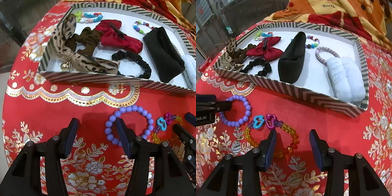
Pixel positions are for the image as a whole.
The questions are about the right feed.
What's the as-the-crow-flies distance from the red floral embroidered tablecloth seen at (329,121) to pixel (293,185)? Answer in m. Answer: 0.106 m.
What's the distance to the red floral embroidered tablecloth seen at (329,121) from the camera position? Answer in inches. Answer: 5.1 in.
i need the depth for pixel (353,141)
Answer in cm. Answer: 11.2 cm.
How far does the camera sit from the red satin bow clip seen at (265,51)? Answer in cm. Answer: 19.2 cm.
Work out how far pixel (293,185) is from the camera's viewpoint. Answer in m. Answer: 0.090 m.
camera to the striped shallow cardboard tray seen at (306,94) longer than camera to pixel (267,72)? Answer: No.
